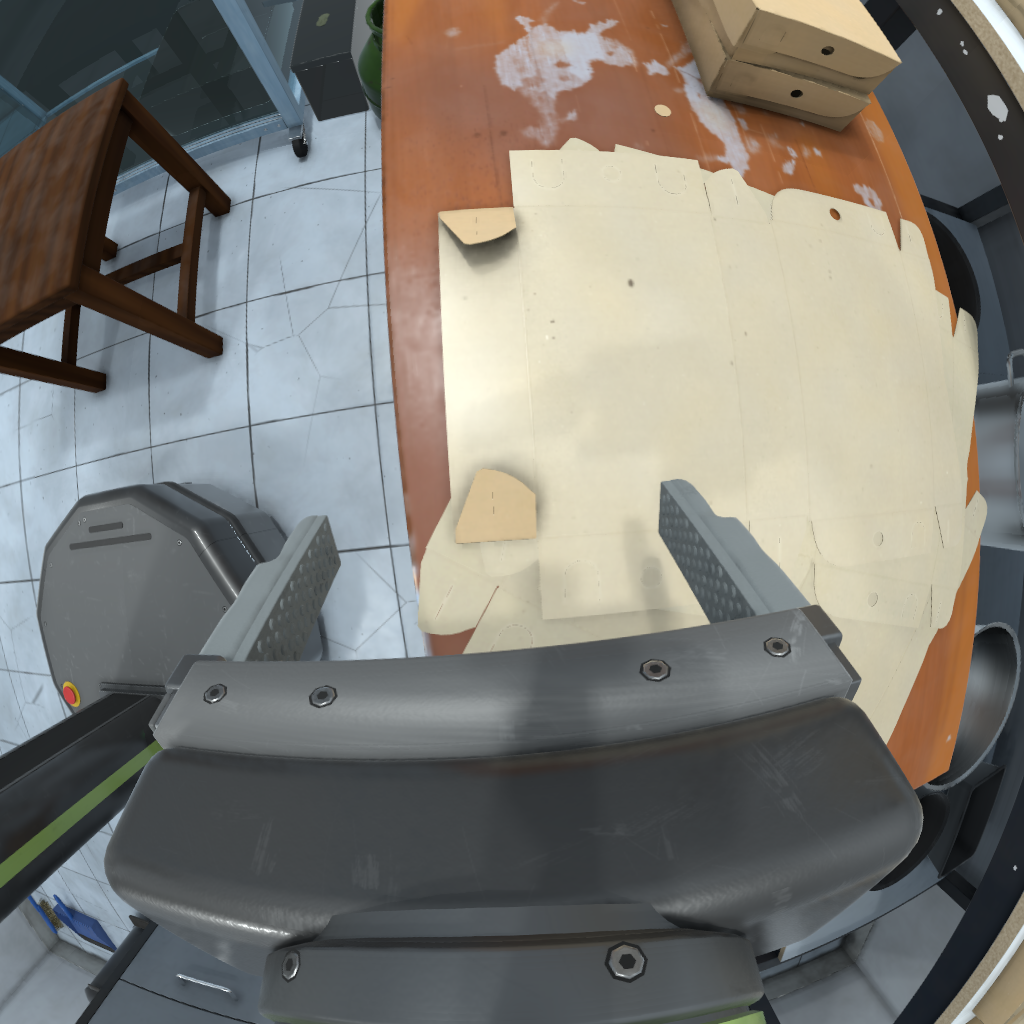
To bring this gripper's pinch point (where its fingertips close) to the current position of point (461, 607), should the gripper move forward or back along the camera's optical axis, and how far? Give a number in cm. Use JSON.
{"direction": "forward", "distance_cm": 8.9}

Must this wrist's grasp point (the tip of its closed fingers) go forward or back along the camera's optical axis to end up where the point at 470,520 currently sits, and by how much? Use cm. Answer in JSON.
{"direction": "forward", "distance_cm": 7.9}

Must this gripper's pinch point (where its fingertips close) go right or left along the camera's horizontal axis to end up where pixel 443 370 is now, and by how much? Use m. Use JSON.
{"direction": "left", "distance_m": 0.029}

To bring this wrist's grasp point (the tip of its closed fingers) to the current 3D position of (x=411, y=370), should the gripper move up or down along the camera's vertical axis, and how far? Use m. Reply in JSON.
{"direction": "up", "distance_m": 0.077}

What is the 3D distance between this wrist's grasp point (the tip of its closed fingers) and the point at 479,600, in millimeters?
99

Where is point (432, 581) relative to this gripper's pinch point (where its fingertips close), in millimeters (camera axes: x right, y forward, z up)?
(-35, 88, -32)

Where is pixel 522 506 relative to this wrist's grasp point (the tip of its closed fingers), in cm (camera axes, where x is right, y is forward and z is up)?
(1.1, 7.6, 0.7)

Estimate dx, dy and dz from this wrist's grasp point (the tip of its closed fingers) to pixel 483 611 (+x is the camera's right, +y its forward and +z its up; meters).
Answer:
(-0.009, 0.089, -0.047)

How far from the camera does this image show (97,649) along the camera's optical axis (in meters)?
0.58

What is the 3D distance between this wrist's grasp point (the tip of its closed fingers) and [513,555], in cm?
9.0

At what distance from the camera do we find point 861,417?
253 millimetres

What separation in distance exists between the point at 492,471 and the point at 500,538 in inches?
1.48

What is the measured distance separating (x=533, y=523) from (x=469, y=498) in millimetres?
34

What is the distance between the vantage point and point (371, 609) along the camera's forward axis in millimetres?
854

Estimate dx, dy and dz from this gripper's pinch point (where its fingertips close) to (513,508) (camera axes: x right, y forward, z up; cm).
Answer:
(0.6, 7.6, 0.6)

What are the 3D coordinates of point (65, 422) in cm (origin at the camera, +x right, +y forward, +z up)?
(-103.4, 81.0, 20.7)

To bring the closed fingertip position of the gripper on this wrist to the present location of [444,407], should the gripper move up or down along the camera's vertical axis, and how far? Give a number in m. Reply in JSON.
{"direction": "up", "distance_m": 0.057}

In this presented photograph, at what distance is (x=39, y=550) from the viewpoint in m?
0.82

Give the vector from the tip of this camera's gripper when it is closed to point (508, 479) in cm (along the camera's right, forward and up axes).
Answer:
(0.4, 6.8, 1.9)

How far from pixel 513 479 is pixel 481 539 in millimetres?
37
